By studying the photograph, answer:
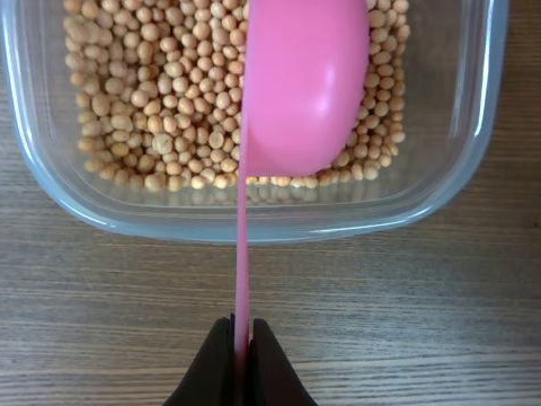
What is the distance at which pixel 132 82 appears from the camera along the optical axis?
0.146 metres

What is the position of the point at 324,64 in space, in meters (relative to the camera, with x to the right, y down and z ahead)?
(0.016, -0.042, 0.114)

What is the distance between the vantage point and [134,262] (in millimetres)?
196

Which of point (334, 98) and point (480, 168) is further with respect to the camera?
point (480, 168)

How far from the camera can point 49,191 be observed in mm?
114

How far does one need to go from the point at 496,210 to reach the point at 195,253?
17.7 cm

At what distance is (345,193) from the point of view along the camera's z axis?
5.90 inches

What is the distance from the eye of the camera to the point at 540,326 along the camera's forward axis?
9.61 inches

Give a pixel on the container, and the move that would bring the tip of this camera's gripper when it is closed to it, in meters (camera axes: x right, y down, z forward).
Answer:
(257, 226), offset (0.003, -0.027, 0.033)

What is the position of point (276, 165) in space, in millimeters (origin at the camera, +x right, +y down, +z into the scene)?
(2, -13, 128)

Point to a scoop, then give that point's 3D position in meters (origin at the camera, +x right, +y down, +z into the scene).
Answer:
(302, 85), at (0.010, -0.037, 0.115)

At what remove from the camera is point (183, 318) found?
20.7 cm

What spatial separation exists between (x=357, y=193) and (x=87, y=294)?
155 mm

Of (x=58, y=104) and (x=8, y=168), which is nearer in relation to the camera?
(x=58, y=104)

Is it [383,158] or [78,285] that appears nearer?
[383,158]

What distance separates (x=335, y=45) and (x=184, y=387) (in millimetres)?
101

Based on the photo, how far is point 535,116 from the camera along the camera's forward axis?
0.706 ft

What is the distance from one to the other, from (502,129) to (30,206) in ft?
0.857

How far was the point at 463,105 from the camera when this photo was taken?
13.3 centimetres
